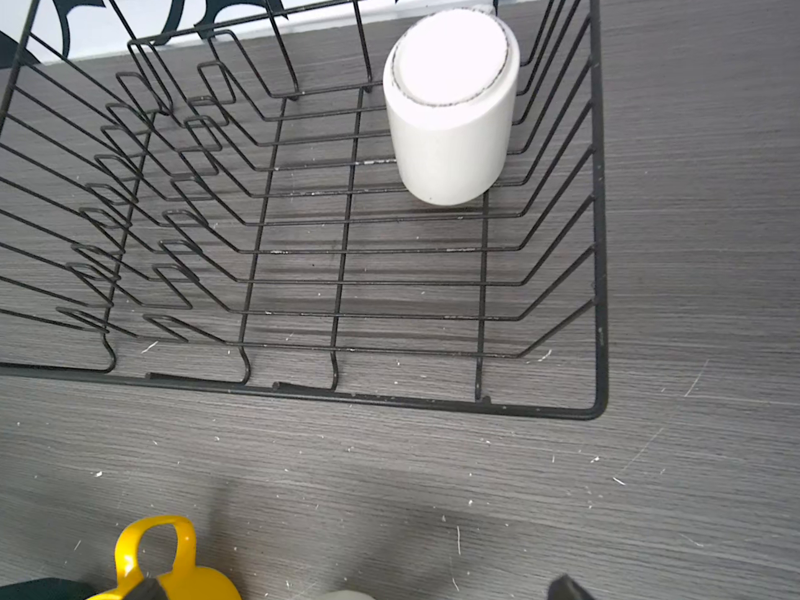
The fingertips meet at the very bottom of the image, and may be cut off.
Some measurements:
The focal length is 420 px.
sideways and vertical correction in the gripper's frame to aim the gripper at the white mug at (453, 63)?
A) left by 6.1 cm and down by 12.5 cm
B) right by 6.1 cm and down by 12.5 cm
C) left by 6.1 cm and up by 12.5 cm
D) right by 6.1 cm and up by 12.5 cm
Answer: D) right by 6.1 cm and up by 12.5 cm
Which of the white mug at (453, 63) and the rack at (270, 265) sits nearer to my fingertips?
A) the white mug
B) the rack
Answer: A) the white mug
